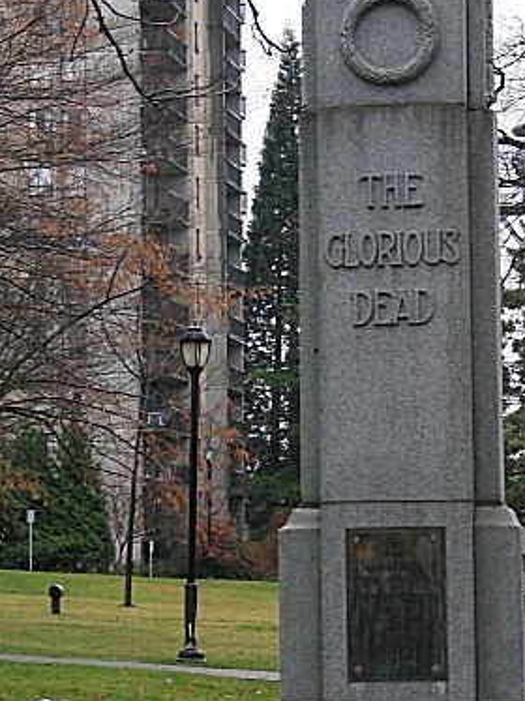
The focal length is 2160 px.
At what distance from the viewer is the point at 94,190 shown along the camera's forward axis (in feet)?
138

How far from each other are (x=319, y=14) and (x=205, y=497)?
158 ft

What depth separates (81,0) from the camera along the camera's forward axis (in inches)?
1406

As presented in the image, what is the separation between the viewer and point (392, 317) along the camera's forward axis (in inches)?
597

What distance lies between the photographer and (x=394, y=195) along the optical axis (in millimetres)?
15312

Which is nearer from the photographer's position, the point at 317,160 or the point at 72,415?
the point at 317,160

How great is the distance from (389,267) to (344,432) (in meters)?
1.22

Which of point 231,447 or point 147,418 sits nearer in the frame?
point 147,418

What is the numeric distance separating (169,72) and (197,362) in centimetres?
565

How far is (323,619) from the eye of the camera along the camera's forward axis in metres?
14.8

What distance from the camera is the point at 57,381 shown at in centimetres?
3506

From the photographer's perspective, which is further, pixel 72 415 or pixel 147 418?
pixel 147 418

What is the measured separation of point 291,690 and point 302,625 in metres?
0.45

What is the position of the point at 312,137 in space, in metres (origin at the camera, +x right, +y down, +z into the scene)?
(0.36, -1.54, 15.57)

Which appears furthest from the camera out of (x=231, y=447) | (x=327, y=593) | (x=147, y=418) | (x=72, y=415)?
(x=231, y=447)

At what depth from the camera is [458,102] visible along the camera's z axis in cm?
1536

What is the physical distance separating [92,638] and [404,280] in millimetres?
22131

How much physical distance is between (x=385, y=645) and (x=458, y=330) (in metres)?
2.25

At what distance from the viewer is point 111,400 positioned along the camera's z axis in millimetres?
35917

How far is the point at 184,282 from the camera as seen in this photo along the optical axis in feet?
150

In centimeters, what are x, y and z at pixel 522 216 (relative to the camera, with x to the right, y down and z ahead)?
(299, -154, 2472)

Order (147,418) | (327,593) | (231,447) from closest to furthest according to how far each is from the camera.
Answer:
(327,593)
(147,418)
(231,447)

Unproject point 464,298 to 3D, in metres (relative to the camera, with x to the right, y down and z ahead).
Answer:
(1.42, -0.36, 15.15)
